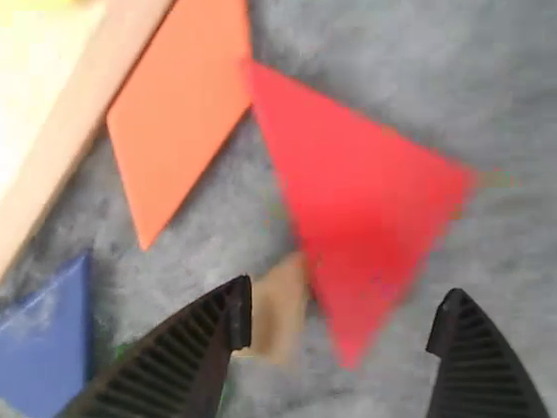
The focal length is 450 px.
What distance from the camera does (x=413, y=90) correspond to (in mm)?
126

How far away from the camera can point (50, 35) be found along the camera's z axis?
0.107m

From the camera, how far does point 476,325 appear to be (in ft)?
0.338

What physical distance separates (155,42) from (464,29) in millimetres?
79

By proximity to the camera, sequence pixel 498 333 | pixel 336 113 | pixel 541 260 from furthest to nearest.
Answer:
pixel 541 260 > pixel 336 113 > pixel 498 333

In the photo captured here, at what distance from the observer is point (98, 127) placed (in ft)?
0.379

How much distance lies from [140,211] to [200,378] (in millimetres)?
49

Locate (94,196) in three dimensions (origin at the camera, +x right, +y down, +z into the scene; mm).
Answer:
(-51, -3, 125)

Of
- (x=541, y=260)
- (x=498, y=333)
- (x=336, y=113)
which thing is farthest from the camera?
(x=541, y=260)

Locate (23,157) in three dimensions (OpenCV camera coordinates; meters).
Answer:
(-0.064, -0.013, 0.113)

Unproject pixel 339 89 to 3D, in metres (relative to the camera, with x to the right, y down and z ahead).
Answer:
(0.016, -0.032, 0.124)

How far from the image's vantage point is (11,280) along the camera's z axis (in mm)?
130

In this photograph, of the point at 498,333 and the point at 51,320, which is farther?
the point at 51,320

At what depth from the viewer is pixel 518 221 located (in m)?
0.142

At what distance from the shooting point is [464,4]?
0.120m

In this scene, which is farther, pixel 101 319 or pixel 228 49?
pixel 101 319

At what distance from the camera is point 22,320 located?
0.419 ft

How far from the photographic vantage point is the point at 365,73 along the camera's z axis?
12.3cm

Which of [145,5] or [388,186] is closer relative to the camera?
[145,5]

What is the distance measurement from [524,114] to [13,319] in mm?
156

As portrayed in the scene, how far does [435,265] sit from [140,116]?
0.098m

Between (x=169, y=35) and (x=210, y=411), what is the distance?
0.087 m

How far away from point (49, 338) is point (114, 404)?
0.061 meters
